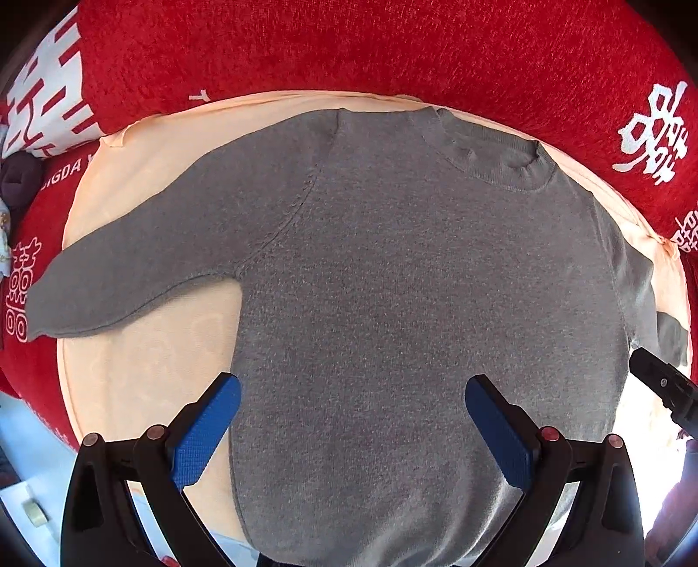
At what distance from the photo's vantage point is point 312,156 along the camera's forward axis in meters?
0.222

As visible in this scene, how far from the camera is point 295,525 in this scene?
6.04 inches

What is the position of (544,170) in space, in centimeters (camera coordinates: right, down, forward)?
(22.6, -14.1, 22.0)

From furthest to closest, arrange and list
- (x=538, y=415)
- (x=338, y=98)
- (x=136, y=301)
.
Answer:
(x=338, y=98)
(x=136, y=301)
(x=538, y=415)

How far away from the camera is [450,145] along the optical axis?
0.224 m

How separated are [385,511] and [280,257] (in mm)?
210

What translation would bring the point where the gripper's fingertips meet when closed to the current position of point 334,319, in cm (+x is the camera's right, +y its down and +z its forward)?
(-0.6, -1.9, 5.5)

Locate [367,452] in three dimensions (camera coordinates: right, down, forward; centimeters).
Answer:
(1.6, 10.9, 16.5)

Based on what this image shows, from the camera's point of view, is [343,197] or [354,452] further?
[343,197]

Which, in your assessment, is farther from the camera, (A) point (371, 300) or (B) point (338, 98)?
(B) point (338, 98)

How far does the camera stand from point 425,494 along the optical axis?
15.7 cm

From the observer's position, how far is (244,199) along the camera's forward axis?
214 millimetres

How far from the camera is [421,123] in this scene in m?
0.230

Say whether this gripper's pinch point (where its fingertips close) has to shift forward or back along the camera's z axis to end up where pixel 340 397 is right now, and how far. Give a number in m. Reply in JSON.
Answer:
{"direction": "forward", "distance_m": 0.044}

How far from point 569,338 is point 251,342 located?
0.864ft

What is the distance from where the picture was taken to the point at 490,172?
21.6 centimetres

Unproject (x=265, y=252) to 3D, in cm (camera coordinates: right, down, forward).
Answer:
(-6.0, -3.3, 20.0)

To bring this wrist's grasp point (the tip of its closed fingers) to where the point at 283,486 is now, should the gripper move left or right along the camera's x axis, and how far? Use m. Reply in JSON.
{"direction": "left", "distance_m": 0.044}

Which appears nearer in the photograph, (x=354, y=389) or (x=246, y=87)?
(x=354, y=389)

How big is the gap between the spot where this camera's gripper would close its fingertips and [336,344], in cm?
5.1

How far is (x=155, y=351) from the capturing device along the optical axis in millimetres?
187

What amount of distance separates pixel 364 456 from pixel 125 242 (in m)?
0.295

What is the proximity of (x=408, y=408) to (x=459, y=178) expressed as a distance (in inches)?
7.67

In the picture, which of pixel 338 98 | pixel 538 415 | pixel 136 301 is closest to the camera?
pixel 538 415

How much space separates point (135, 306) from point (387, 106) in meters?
0.322

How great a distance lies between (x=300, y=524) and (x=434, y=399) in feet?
0.474

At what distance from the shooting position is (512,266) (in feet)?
0.624
